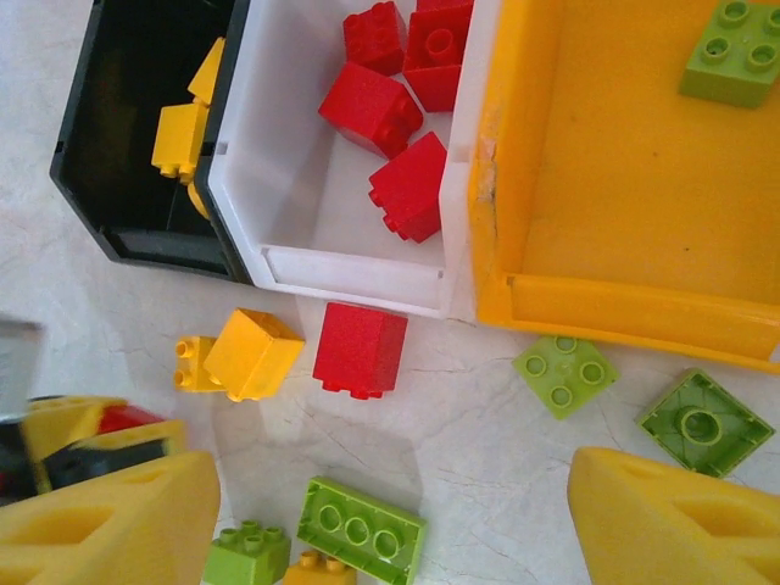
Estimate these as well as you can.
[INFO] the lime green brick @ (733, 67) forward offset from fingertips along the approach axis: 14 cm
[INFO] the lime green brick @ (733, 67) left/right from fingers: right 14 cm
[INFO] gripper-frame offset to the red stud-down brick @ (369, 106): left 1 cm, up 5 cm, forward 19 cm
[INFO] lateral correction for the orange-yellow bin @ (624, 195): right 11 cm
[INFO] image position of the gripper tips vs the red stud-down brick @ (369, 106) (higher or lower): lower
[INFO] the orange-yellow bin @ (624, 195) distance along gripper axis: 15 cm
